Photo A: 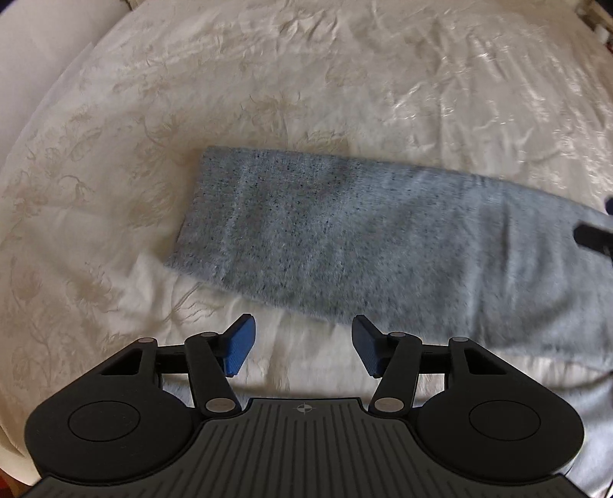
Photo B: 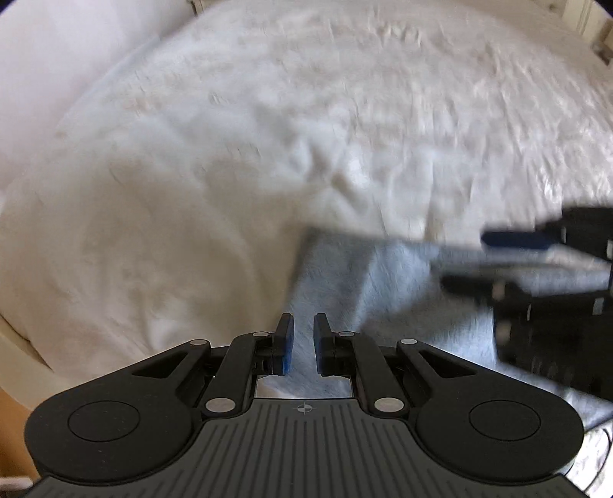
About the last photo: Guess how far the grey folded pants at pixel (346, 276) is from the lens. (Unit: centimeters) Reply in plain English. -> Roughly 20 centimeters.
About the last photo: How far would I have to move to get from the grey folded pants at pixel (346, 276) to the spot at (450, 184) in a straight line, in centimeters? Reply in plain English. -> The distance is about 14 centimeters.
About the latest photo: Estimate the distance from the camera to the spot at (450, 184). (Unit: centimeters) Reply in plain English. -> The camera is 25 centimeters from the spot at (450, 184).
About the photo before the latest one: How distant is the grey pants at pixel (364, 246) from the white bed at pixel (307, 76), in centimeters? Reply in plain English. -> Just about 21 centimeters.
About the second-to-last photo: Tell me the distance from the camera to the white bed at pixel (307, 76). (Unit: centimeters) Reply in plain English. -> About 28 centimeters.
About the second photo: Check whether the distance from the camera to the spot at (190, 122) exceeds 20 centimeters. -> yes
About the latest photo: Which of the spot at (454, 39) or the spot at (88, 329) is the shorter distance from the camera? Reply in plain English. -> The spot at (88, 329) is closer.
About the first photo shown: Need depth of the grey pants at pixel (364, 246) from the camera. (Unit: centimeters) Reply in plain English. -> Roughly 23 centimeters.
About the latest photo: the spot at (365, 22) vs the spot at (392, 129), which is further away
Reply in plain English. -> The spot at (365, 22).
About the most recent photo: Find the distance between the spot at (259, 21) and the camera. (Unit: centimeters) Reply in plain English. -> Roughly 42 centimeters from the viewpoint.
